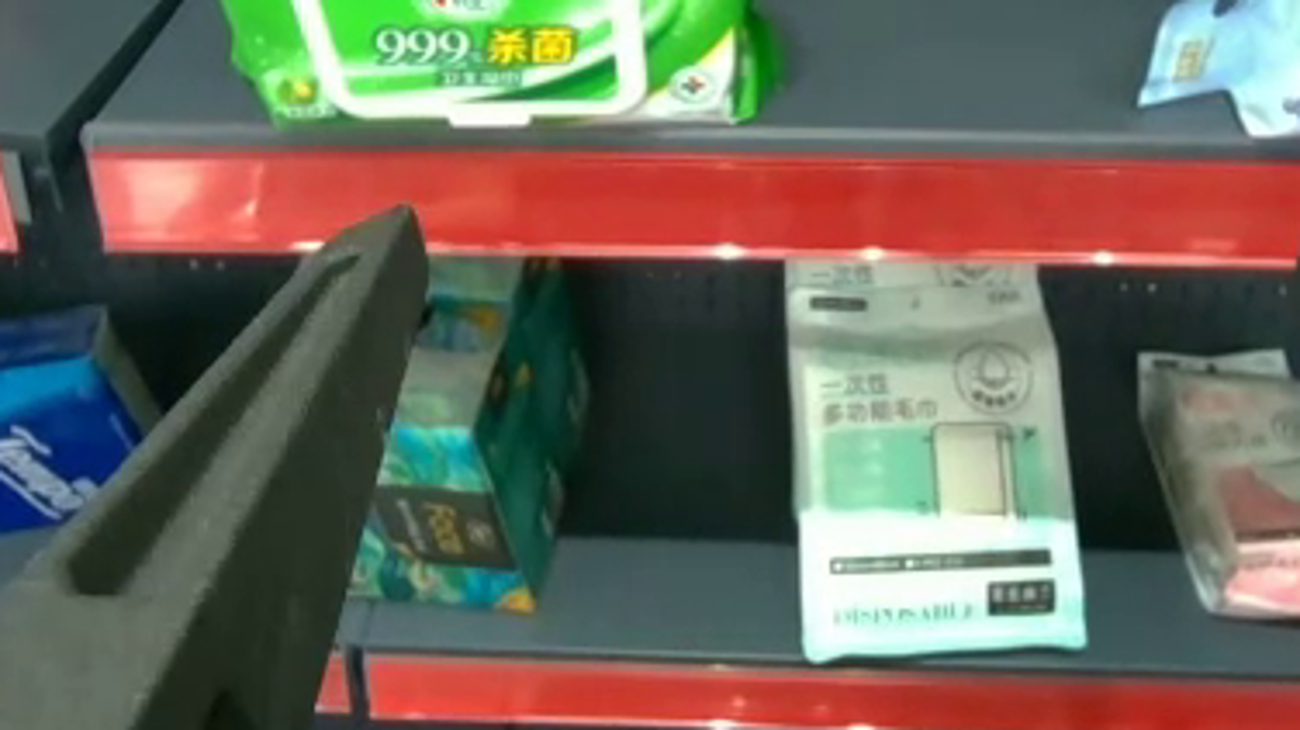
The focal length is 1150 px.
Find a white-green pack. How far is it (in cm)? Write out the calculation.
Pixel: (942, 572)
Edges: (798, 463), (1067, 450)
Apparent size = sqrt((1067 - 798)**2 + (463 - 450)**2) = 269 px
True size ~ 16.7 cm
Depth = focal length * true size / apparent size = 1150 * 16.7 / 269 = 71.4 cm
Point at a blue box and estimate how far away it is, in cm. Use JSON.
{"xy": [5, 406], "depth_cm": 66.2}
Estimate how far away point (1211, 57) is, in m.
0.430
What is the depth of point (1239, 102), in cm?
43.4
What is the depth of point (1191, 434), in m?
0.774
